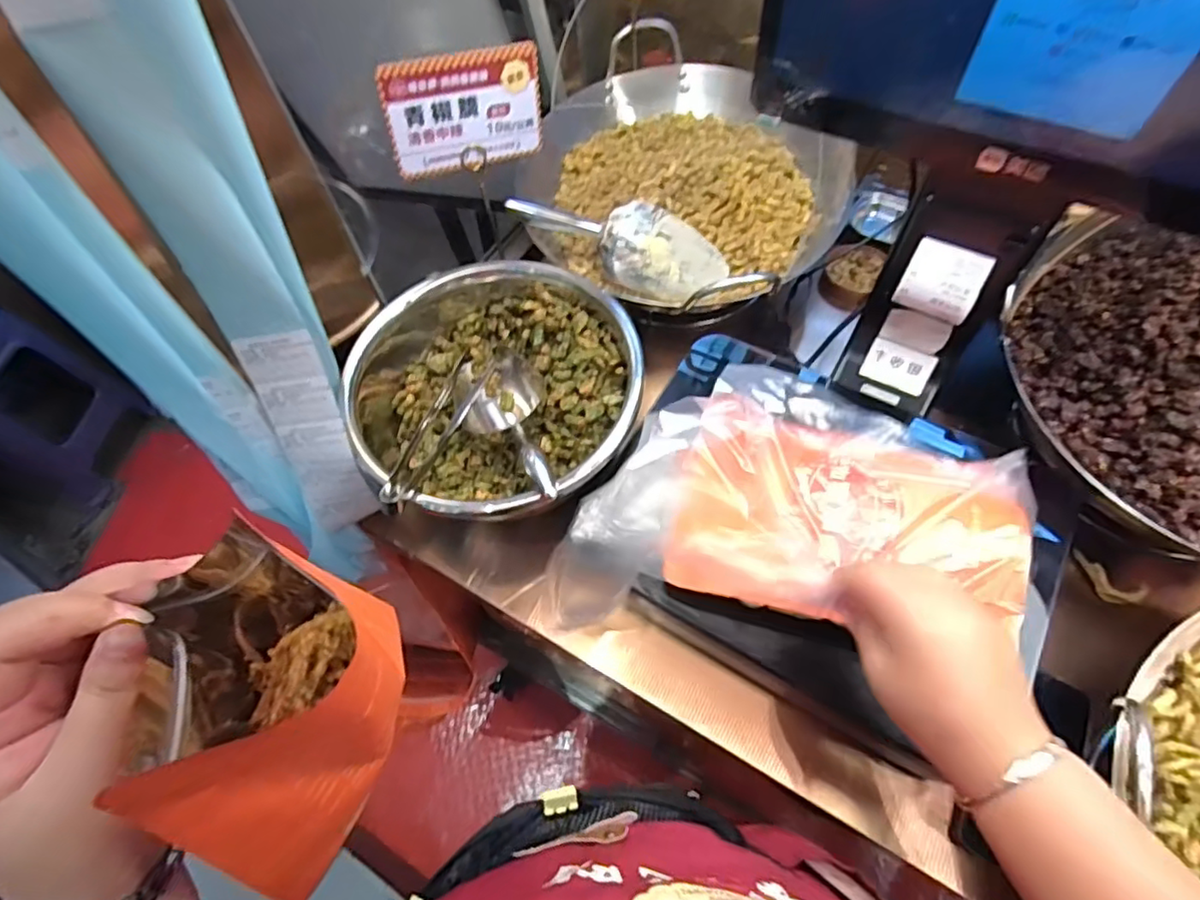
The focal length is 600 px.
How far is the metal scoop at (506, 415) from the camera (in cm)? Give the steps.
Edges: (526, 361), (543, 497)
Physical size ≈ 13.7 cm
Size in pixels = sqrt((543 - 526)^2 + (497 - 361)^2) = 137 px
Distance from the camera = focal length * physical size / size in pixels = 600 * 13.7 / 137 = 60.0 cm
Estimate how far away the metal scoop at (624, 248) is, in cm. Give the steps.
Edges: (513, 197), (682, 306)
Physical size ≈ 22.5 cm
Size in pixels = sqrt((682 - 513)^2 + (306 - 197)^2) = 201 px
Distance from the camera = focal length * physical size / size in pixels = 600 * 22.5 / 201 = 67.2 cm
